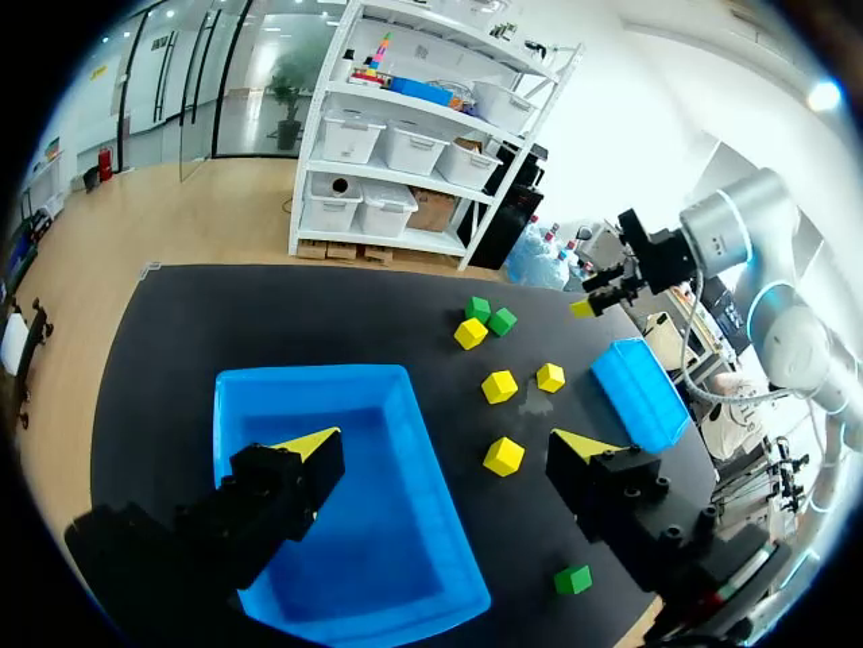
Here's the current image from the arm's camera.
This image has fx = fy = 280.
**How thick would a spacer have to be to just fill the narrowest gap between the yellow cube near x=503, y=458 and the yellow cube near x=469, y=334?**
14 centimetres.

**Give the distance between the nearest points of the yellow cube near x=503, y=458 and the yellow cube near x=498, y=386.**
6 centimetres.

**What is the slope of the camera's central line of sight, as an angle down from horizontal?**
43°.

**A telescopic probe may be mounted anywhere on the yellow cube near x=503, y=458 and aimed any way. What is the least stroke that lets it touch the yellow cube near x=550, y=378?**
13 centimetres.

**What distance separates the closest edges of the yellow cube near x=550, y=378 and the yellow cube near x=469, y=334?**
10 centimetres.

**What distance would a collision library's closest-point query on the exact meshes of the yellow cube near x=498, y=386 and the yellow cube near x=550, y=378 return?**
7 centimetres.

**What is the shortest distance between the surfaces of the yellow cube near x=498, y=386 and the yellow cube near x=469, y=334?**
5 centimetres.

